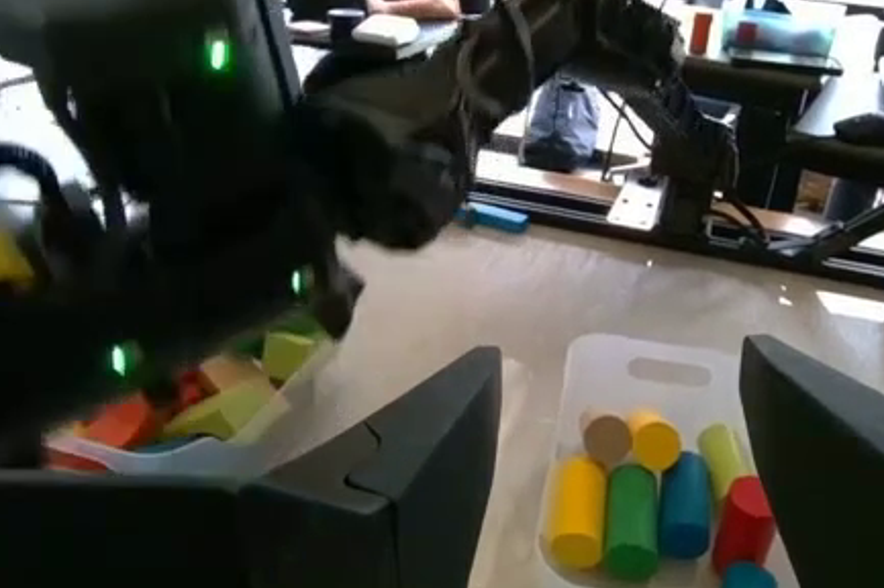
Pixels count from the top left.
In reality, the yellow cylinder at (574, 523) is 29 mm wide.
